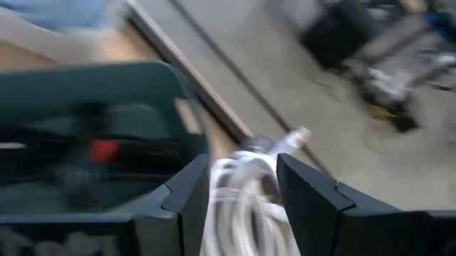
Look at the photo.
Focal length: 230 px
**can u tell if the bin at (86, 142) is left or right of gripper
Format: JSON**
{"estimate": "left"}

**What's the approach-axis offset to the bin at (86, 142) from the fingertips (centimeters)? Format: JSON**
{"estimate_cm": 12.5}

